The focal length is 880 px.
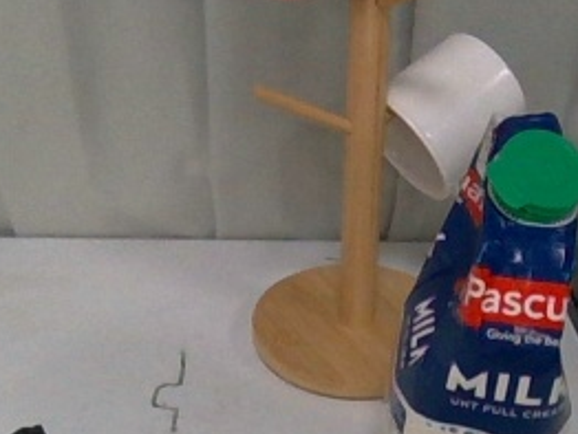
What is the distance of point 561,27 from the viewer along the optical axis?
0.535m

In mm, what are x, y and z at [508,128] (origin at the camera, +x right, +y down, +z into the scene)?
(76, -30, 305)

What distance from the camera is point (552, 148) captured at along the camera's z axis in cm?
28.9

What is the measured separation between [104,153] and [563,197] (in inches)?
14.79

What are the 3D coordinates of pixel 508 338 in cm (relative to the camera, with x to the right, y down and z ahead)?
(7.2, 4.0, 28.6)

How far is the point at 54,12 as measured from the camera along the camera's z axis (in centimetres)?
52.7

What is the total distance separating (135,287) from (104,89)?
131 mm

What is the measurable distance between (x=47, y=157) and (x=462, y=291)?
36.9 cm

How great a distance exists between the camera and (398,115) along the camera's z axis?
467 millimetres

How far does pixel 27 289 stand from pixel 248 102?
19.3 centimetres

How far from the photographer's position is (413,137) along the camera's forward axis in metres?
0.472

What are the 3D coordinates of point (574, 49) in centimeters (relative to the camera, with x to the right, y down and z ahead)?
(17.7, -10.4, 54.5)

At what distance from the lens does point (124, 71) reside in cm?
55.4

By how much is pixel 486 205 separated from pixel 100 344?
0.317m

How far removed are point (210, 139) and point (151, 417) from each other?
0.615 feet

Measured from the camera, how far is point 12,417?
0.480 meters

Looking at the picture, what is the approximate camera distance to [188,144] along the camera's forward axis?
1.918 ft

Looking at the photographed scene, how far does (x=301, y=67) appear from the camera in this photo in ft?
1.781
